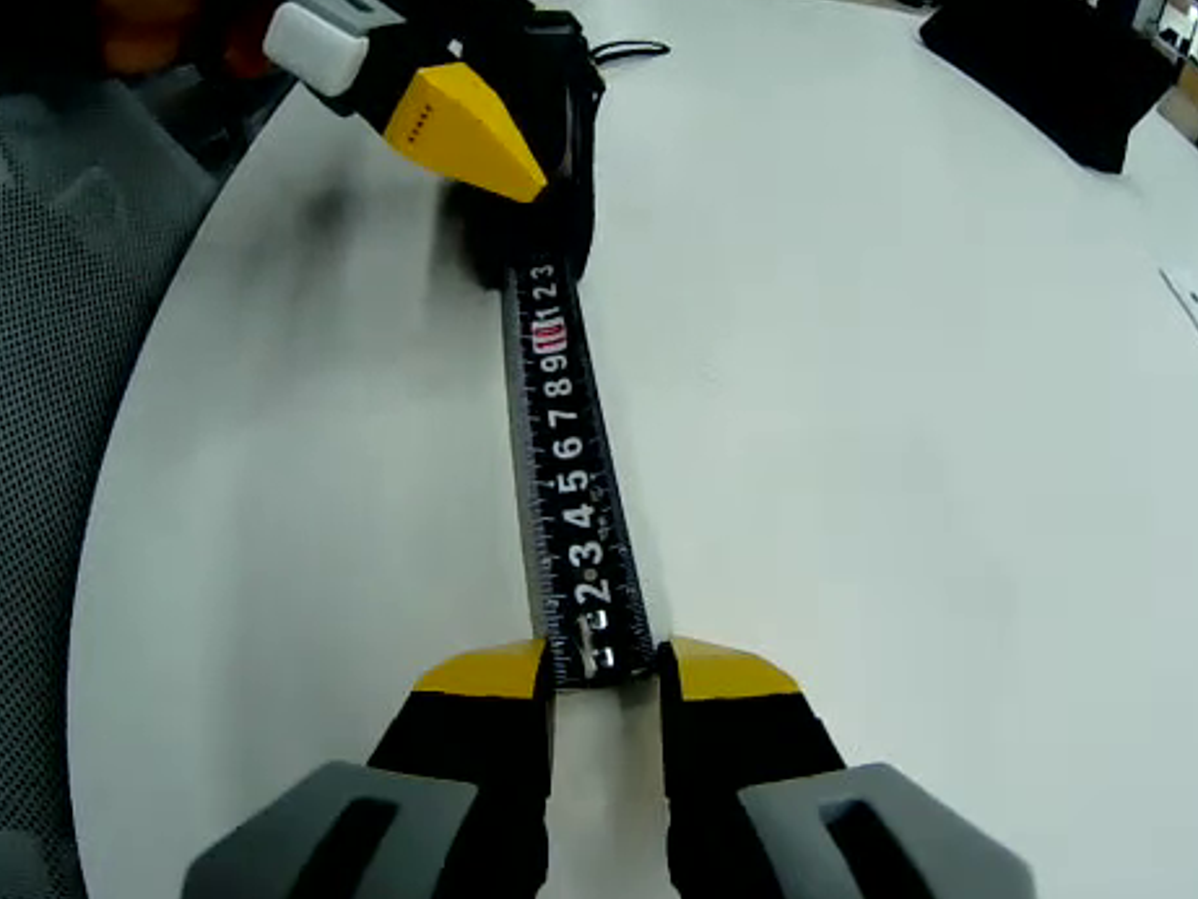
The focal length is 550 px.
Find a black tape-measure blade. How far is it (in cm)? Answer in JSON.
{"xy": [578, 549], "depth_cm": 12.8}
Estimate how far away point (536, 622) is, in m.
0.13
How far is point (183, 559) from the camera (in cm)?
13.9
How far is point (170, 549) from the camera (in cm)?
14.1
